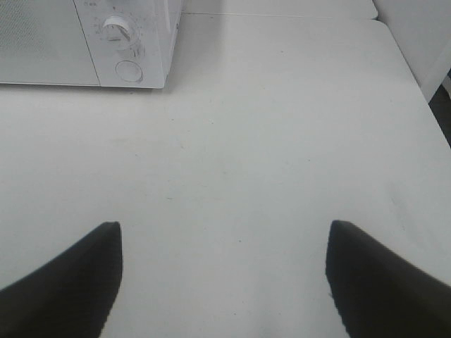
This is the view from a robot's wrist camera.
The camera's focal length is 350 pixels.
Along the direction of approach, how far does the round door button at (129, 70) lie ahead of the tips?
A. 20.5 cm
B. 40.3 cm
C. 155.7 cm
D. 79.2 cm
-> B
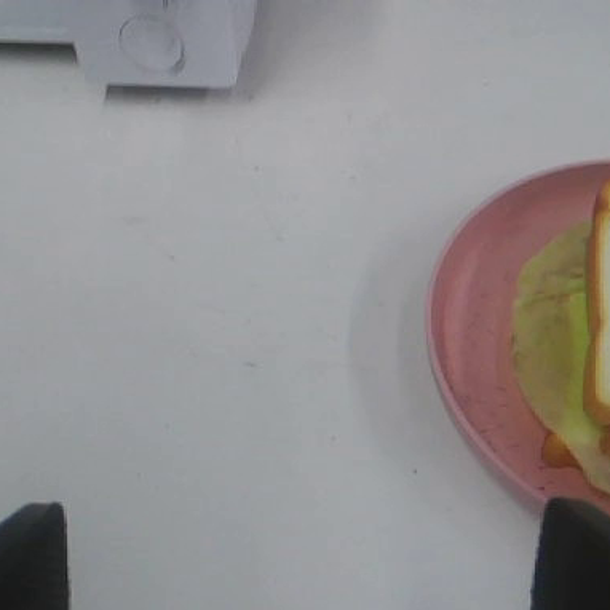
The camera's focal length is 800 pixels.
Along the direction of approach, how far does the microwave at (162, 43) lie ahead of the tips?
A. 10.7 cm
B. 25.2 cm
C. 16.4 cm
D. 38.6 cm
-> D
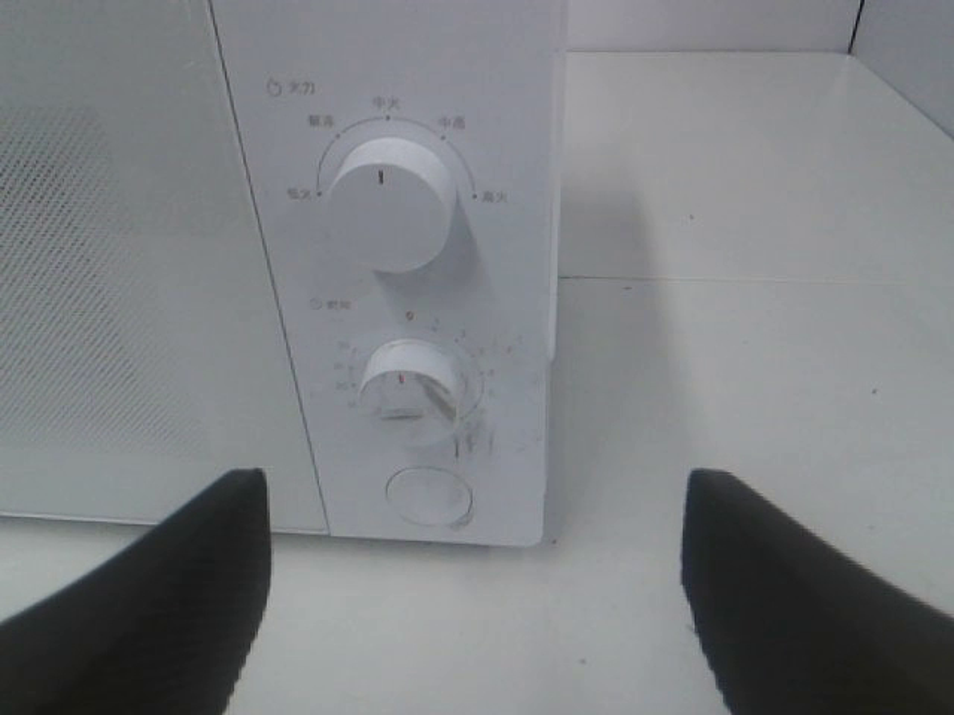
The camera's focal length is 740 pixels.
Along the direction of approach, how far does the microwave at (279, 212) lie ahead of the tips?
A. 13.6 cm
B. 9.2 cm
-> A
